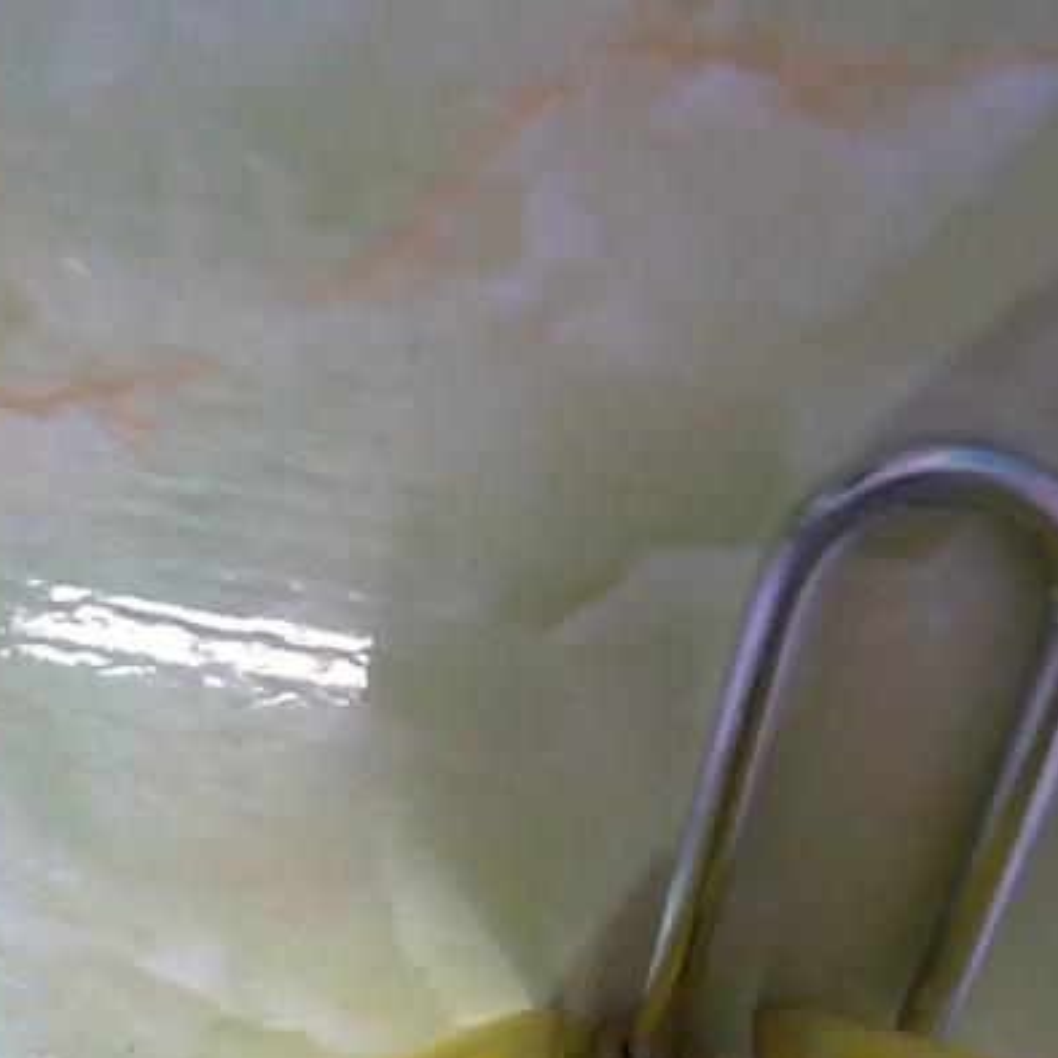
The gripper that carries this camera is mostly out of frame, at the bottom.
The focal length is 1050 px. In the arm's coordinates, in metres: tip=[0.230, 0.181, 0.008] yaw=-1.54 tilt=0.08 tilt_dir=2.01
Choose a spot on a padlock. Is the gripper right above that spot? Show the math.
Padlock: pixel (715, 833)
Spot straight below the gripper: (677, 1055)
Error right in the picture ≈ 0.003 m
Error up in the picture ≈ 0.025 m
Picture right, in the arm's axes = (cos(yaw), sin(yaw)) = (cos(-1.54), sin(-1.54)) = (0.031, -1.000)
Picture up, in the arm's axes = (-sin(yaw), cos(yaw)) = (1.000, 0.031)
Move = error right · picture right + error up · picture up = 0.003 · (0.031, -1.000) + 0.025 · (1.000, 0.031) = (0.025, -0.002) m
Target = tip + move = (0.230, 0.181) + (0.025, -0.002) = (0.255, 0.179) m
Distance to move = √(0.025² + (-0.002)²) = 0.025 m
Lined up (within 0.02 m)? 0.025 ≥ 0.02, so no
